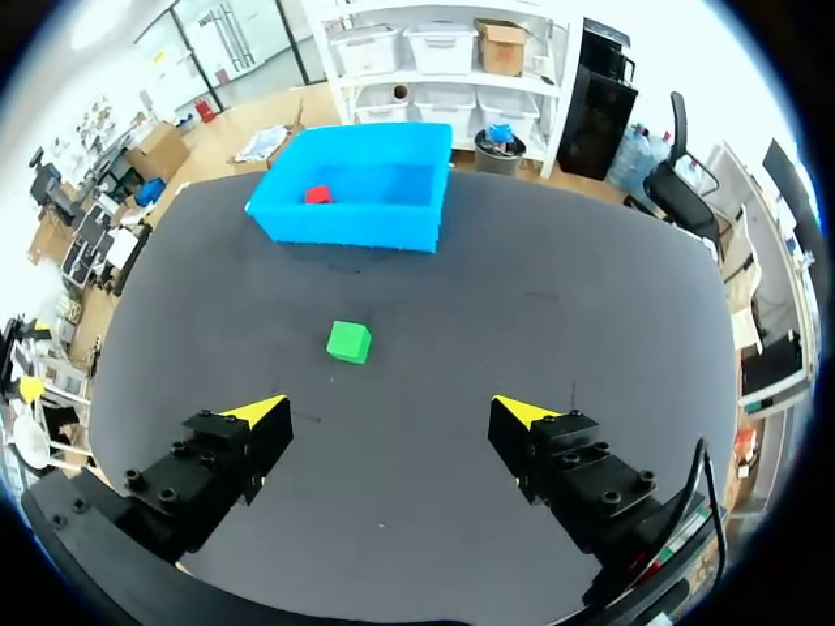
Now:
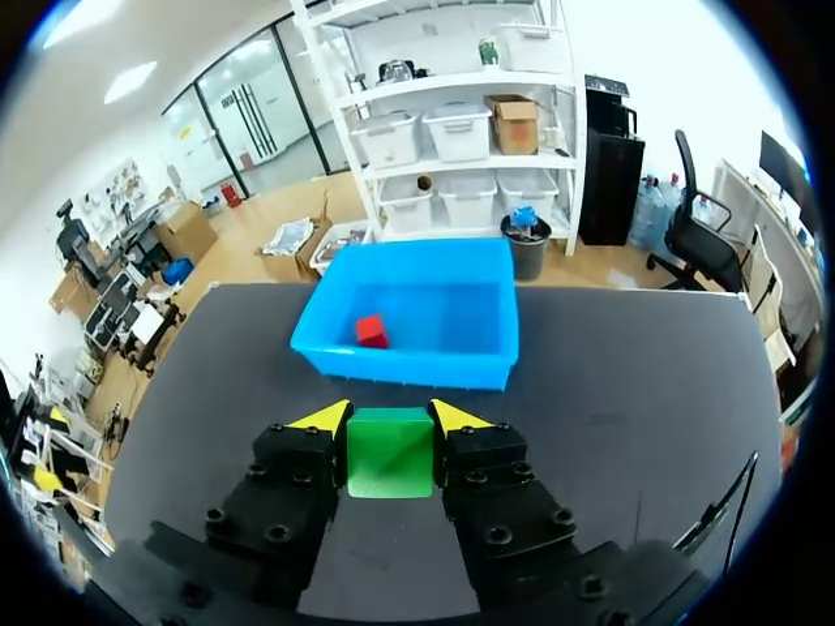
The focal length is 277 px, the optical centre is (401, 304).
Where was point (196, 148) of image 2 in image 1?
[170, 69]
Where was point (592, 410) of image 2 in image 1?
[525, 284]
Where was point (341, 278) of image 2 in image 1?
[297, 157]
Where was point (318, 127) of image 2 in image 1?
[300, 40]
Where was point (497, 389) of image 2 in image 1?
[428, 250]
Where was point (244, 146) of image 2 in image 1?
[220, 63]
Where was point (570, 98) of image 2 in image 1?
[565, 34]
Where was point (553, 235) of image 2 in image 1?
[529, 155]
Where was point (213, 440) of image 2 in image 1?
[176, 318]
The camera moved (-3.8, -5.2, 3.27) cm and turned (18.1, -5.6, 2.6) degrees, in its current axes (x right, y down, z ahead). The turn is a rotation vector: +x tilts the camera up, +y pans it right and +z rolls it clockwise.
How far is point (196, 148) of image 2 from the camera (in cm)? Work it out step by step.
In image 1: (170, 69)
Lens distortion: too large to triangulate
Depth by eye ~ 291.6 cm
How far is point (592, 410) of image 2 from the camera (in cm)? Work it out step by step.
In image 1: (525, 284)
Lens distortion: too large to triangulate
Depth by eye ~ 21.2 cm
